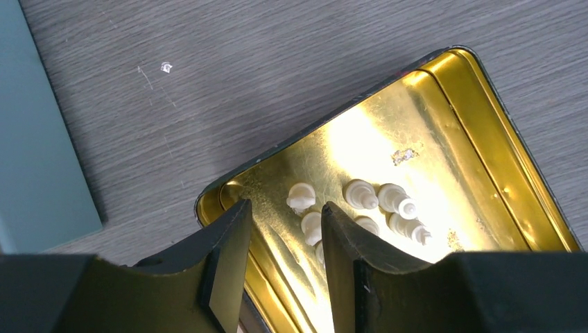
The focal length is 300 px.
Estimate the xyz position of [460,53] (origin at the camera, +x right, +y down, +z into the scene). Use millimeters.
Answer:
(88, -61, 155)

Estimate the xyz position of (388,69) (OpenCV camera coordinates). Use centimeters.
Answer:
(6.7, -6.9, 20.5)

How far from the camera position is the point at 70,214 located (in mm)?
189

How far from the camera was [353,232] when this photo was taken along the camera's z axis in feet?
0.320

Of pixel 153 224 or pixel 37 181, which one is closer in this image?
pixel 37 181

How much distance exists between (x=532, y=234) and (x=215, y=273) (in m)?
0.223

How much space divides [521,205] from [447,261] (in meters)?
0.204

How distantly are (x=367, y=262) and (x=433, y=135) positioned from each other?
161mm

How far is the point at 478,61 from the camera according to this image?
0.150 m

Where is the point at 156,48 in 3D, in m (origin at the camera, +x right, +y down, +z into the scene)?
(-0.094, -0.086, 0.209)

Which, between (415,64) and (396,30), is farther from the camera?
(396,30)

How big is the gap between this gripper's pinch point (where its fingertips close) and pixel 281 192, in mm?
61

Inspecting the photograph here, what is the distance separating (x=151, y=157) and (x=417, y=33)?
20.4 centimetres

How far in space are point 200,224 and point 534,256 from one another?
14.9 cm

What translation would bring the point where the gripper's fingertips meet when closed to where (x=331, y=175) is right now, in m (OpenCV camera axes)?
(0.031, -0.015, 0.058)

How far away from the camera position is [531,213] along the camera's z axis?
0.185 m

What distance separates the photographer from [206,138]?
21.3cm

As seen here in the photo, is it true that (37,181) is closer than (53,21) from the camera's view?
Yes

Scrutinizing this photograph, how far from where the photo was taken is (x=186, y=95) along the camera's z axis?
21.1 cm

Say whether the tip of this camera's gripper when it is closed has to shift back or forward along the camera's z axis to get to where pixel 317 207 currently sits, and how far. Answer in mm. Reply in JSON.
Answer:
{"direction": "forward", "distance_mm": 60}

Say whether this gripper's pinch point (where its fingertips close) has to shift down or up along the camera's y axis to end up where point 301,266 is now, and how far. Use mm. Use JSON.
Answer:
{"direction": "down", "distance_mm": 51}

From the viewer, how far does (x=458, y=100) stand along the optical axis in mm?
191

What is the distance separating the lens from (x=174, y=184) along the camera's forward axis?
21.6 cm

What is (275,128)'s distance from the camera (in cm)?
21.1

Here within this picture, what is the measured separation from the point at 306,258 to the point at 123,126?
6.36 inches
